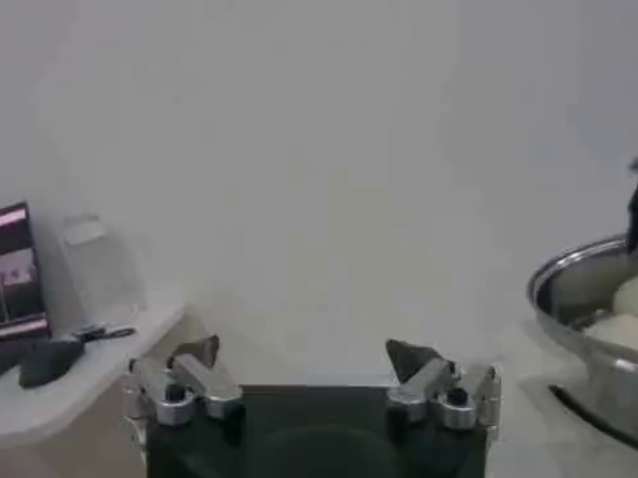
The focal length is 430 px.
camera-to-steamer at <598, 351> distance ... 0.301 m
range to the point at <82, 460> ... 0.879 m
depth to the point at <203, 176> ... 0.720 m
